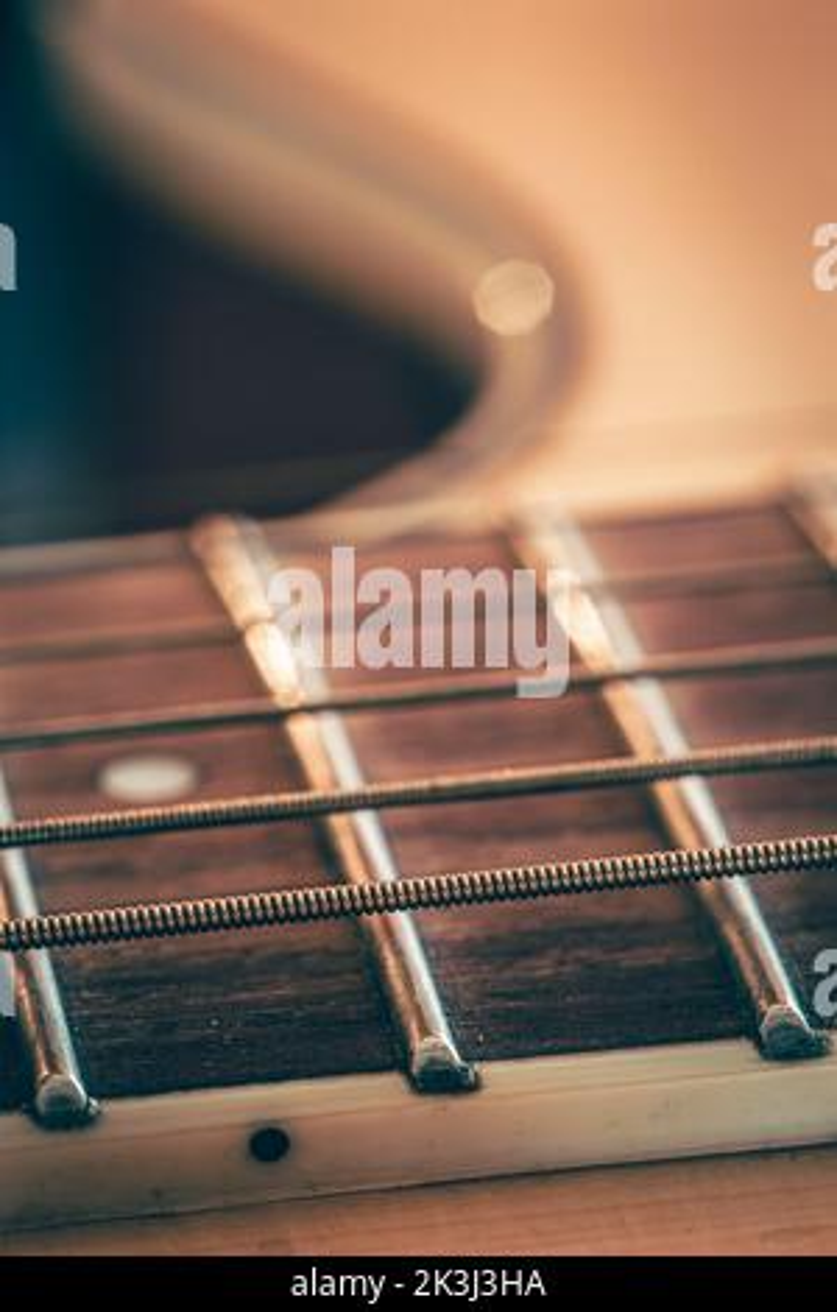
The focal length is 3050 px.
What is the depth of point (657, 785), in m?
0.18
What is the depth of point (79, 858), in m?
0.18
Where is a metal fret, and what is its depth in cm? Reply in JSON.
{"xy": [333, 766], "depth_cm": 18.4}
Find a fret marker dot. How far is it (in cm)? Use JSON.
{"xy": [149, 780], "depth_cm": 18.6}
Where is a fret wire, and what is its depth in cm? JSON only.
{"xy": [676, 796], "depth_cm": 18.0}
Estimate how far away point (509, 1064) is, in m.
0.16
